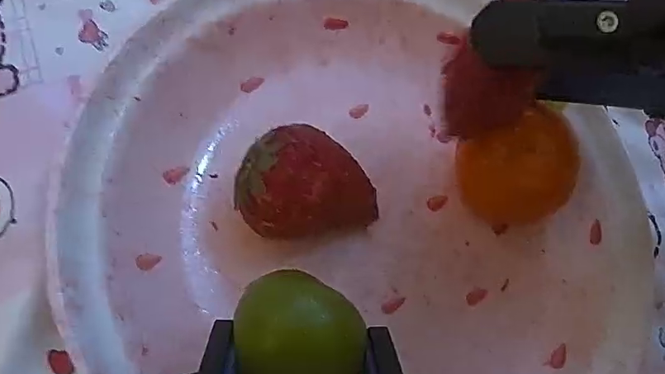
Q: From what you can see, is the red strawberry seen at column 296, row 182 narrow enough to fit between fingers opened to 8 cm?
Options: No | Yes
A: Yes
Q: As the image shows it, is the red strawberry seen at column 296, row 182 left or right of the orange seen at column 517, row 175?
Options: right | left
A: left
